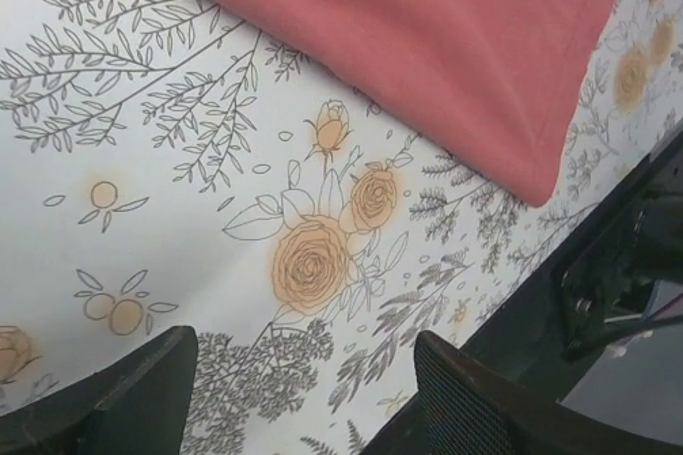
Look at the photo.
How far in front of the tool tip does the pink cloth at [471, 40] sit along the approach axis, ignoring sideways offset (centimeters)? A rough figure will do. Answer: About 15 cm, forward only.
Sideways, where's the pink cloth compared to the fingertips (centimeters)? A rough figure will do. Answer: 7 cm right or so.
